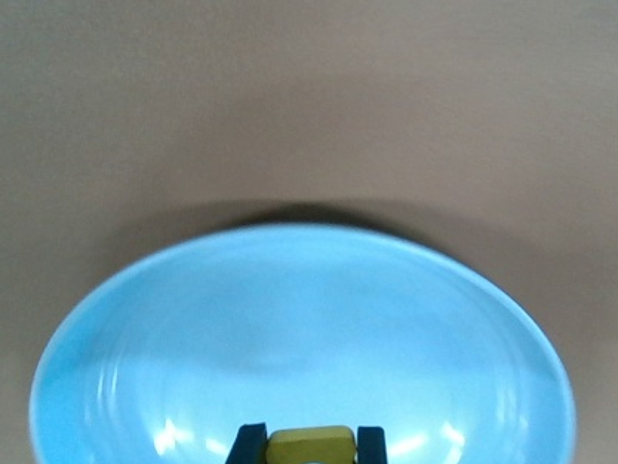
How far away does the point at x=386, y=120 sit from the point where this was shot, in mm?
Roughly 178 mm.
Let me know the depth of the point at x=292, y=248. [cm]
Roughly 19.4 cm.
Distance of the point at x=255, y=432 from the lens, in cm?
Roughly 15.4 cm.
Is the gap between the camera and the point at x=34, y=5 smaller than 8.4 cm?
No.
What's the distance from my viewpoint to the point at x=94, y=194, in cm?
Roughly 19.5 cm.
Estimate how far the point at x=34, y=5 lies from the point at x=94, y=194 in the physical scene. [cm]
Roughly 5.9 cm.
